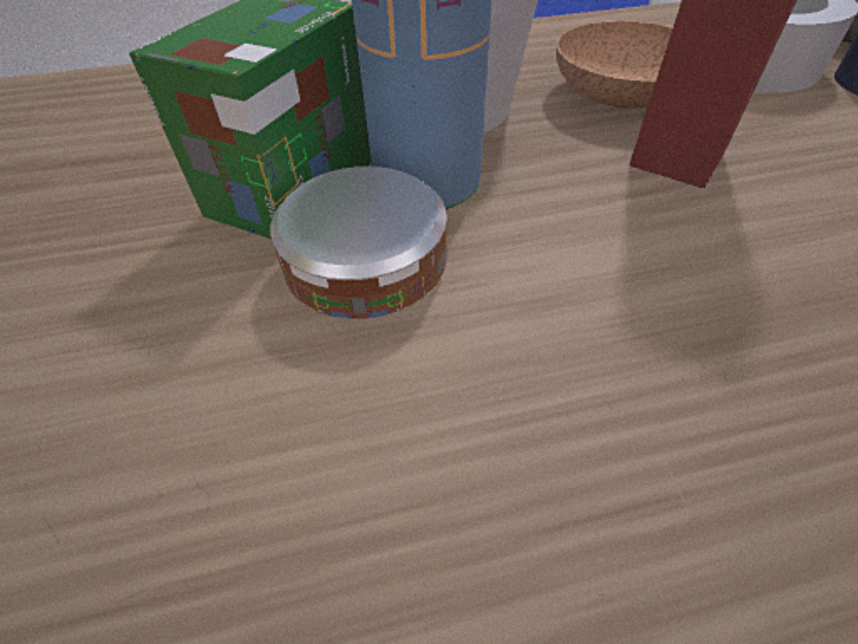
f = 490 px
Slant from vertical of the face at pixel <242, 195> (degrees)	0°
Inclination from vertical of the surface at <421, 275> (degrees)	0°
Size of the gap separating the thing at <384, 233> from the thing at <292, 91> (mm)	5 mm
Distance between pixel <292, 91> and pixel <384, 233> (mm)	85 mm
